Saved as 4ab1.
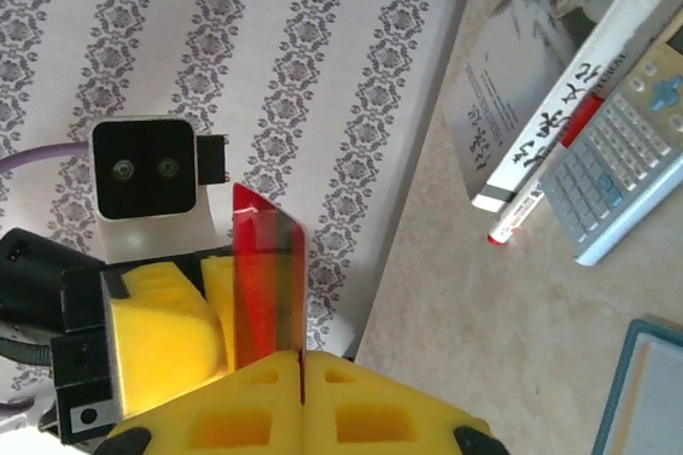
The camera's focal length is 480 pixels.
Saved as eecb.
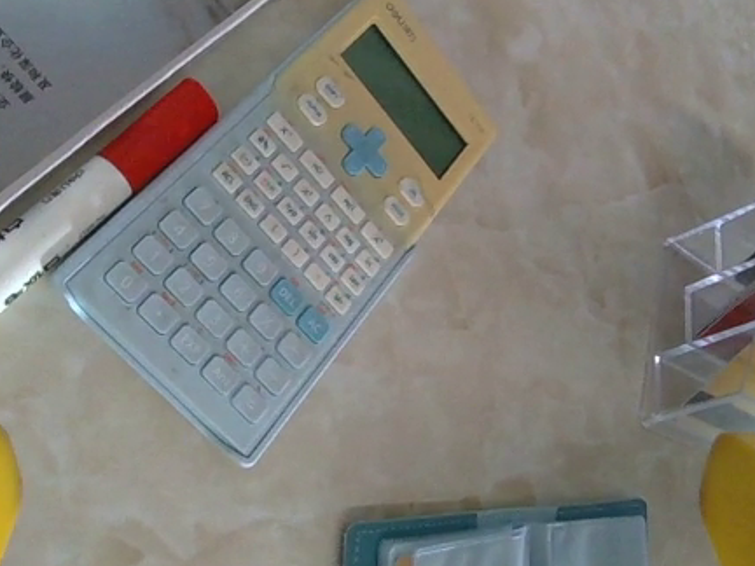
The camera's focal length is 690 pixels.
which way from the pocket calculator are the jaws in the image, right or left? right
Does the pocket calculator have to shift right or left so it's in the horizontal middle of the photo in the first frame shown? left
